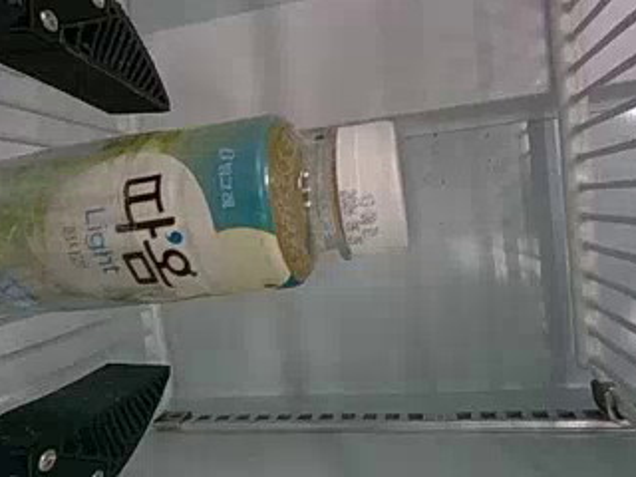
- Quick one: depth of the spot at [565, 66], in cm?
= 24.0
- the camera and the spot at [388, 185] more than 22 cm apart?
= No
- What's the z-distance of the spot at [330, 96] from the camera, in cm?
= 28.0
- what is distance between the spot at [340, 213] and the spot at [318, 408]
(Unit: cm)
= 20.5
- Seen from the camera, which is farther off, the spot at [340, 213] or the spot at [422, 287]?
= spot at [422, 287]
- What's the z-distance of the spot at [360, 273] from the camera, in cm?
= 29.4
